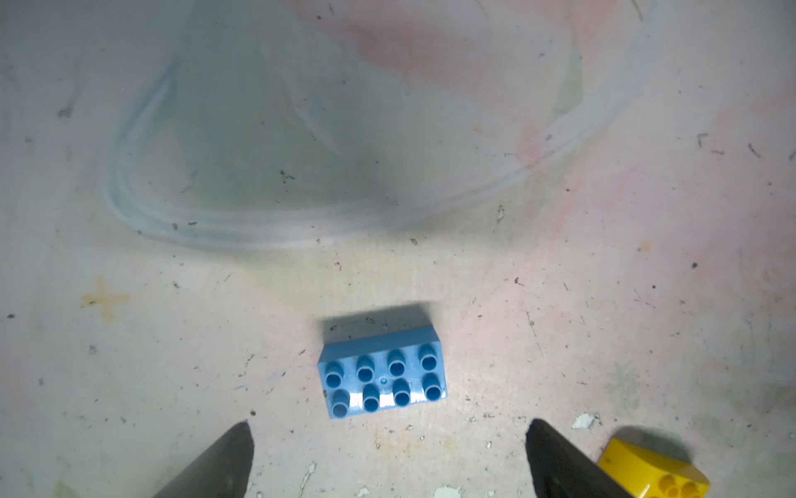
Q1. How far must I push the gripper forward so the fingertips line up with the blue studded lego brick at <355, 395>? I need it in cm. Format: JSON
A1. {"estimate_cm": 4.1}

Q2. Should the end effector go left or right so it's aligned with the blue studded lego brick? Format: JSON
A2. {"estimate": "left"}

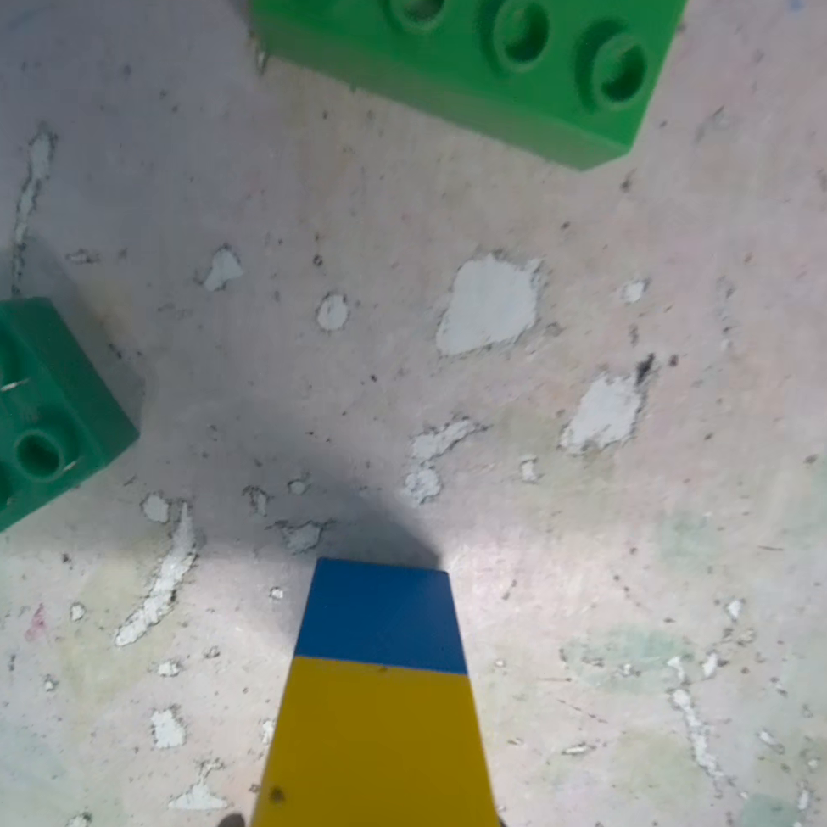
Q3. How far must I push the gripper forward so the fingertips line up with the green brick at <521, 43>? I need it in cm. Format: JSON
A3. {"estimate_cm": 4.4}

Q4. Should the end effector go left or right so it's aligned with the green brick at <521, 43>? Format: JSON
A4. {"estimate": "right"}

